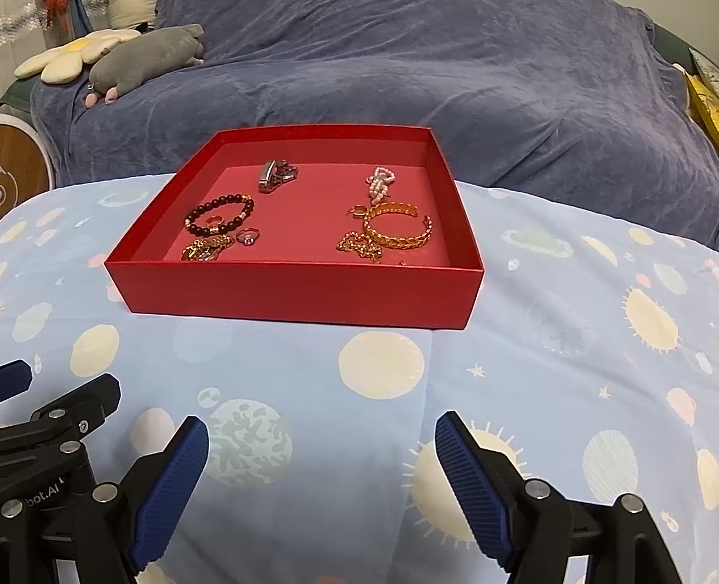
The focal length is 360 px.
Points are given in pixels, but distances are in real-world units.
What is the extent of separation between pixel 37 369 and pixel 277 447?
20.1 cm

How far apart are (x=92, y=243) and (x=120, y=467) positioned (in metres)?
0.26

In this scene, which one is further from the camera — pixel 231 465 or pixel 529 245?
pixel 529 245

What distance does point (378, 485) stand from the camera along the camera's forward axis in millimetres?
158

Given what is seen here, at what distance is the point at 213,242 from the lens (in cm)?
27.7

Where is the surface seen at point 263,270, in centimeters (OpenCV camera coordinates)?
(-5.4, -1.2, 19.8)

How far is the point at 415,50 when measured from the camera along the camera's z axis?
0.92 m

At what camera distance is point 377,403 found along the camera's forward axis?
19.1 centimetres

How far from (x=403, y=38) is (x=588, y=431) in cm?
114.4

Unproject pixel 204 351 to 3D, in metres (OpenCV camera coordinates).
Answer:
(-0.097, 0.037, 0.210)

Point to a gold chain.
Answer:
(358, 247)

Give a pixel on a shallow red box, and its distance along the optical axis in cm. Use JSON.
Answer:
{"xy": [296, 294], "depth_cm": 21.1}

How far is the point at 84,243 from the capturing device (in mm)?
298

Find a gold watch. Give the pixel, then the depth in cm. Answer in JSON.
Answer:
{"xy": [204, 248], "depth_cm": 27.0}

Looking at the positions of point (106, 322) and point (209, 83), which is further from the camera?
point (209, 83)

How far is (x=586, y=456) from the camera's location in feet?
0.54

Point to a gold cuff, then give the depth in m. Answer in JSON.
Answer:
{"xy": [398, 227], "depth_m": 0.305}

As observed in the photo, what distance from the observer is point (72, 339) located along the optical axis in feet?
0.69

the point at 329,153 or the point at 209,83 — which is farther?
the point at 209,83

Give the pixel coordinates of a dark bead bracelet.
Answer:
(219, 214)

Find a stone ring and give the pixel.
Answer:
(248, 236)

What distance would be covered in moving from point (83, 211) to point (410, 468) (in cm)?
45.6

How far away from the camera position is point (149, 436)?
0.17 metres
